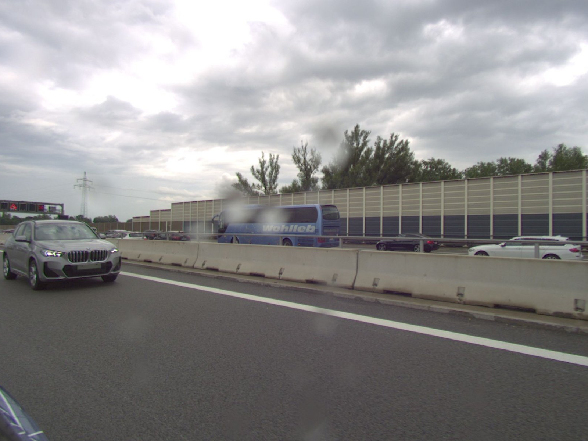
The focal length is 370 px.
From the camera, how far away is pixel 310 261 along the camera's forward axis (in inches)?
344

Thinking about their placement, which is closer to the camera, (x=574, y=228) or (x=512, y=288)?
(x=512, y=288)

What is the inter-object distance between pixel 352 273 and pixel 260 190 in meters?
67.1

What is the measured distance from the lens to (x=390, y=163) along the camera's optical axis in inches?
2465

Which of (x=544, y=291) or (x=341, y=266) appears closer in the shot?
(x=544, y=291)

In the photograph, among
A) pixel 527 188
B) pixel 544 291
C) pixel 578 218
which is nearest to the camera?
pixel 544 291

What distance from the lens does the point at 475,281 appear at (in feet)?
20.6

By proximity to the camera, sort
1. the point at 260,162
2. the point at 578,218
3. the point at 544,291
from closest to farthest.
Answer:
the point at 544,291 < the point at 578,218 < the point at 260,162

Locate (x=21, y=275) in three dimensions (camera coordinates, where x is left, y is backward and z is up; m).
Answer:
(8.10, -10.98, -1.60)

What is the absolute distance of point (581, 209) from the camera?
26124mm

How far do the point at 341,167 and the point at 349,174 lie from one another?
25.5 ft

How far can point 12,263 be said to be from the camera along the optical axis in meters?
10.3

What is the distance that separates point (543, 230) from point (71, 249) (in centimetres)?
3040

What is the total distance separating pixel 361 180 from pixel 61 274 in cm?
4987

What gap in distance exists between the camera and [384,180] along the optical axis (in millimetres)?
63365

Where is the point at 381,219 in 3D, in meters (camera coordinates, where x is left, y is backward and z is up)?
(-8.73, -36.45, 0.07)

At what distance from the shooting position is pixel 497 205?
97.5 feet

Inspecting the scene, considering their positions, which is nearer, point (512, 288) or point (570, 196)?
point (512, 288)

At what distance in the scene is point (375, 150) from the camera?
6589cm

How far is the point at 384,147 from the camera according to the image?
65.4 metres

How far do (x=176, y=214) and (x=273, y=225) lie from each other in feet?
126

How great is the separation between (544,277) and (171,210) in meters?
62.4

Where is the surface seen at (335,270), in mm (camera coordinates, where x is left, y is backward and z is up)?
(-936, -8189, -1086)
